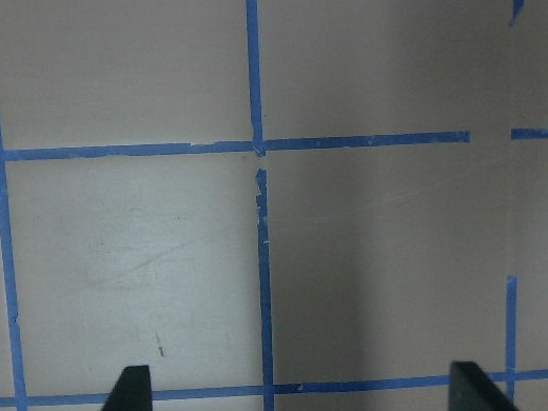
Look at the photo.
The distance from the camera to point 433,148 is 18.2 in.
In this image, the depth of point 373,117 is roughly 17.9 in.
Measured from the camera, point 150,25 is 17.0 in away.
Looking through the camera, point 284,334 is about 18.8 in away.
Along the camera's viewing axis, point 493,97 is 18.1 in out.
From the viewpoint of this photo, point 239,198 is 18.0 in away.
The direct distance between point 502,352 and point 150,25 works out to 18.1 in.
